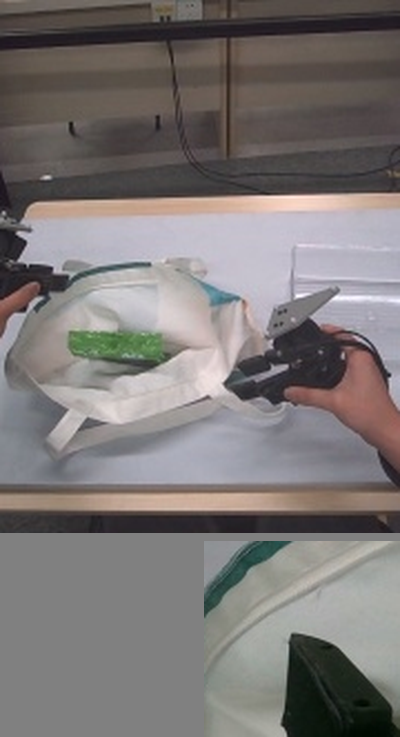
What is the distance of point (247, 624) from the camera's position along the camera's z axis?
0.583ft

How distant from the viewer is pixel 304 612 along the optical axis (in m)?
0.189

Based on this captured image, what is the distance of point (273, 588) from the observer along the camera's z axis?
0.181 m

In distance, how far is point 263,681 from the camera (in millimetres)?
182

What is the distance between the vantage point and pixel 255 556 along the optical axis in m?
0.170

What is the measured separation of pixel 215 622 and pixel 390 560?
0.278 ft

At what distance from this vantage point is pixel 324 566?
0.625 feet

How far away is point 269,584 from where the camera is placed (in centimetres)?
17.9

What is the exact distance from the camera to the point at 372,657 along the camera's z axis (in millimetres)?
201

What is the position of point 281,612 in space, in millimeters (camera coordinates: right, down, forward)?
(-9, -11, 185)

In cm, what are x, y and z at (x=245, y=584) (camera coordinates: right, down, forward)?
(-2.2, -2.1, 17.2)

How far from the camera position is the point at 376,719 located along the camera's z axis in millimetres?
79

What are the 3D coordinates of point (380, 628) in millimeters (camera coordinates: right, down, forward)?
(32, -4, 204)
